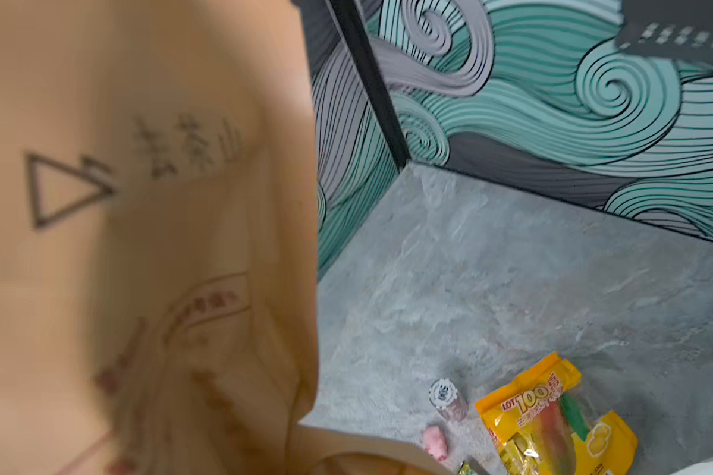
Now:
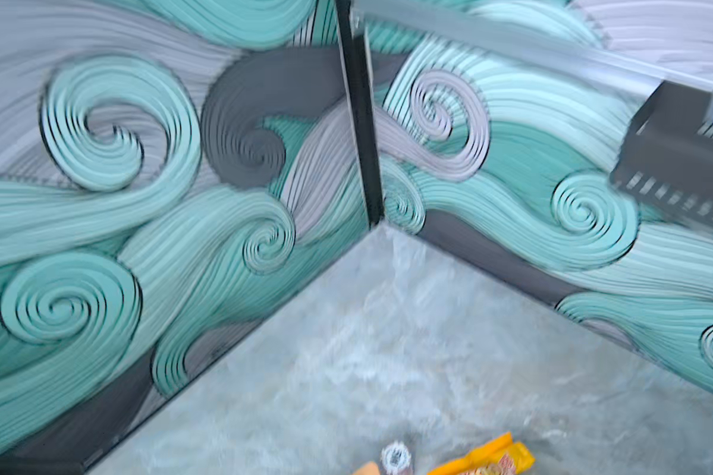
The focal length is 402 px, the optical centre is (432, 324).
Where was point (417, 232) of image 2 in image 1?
[444, 164]
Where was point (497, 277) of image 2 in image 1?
[534, 190]
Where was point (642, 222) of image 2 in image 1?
[685, 82]
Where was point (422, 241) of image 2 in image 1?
[450, 171]
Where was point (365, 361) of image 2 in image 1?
[409, 306]
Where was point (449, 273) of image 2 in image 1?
[482, 199]
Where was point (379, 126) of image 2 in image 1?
[381, 59]
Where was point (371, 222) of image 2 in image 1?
[398, 164]
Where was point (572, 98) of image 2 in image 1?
out of view
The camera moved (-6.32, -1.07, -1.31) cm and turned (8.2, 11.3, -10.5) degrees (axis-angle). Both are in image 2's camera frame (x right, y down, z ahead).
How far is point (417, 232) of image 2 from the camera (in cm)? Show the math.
In image 1: (444, 164)
Lens distortion: small, but non-square pixels can throw off triangulation
Depth ≈ 89.1 cm
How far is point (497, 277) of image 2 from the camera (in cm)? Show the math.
In image 1: (534, 190)
Lens distortion: small, but non-square pixels can throw off triangulation
Depth ≈ 80.7 cm
